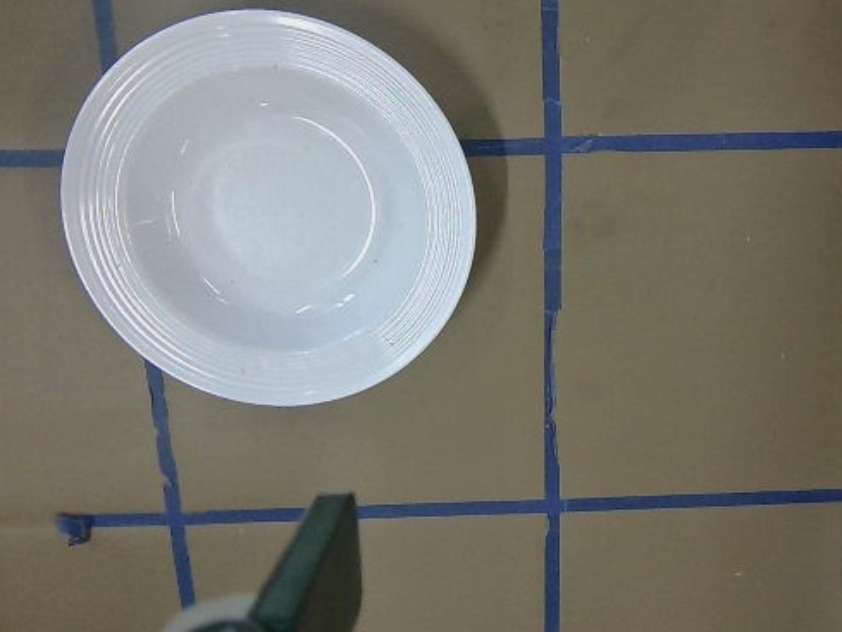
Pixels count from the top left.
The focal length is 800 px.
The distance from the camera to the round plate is 461 mm.
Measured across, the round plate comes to 220 mm.
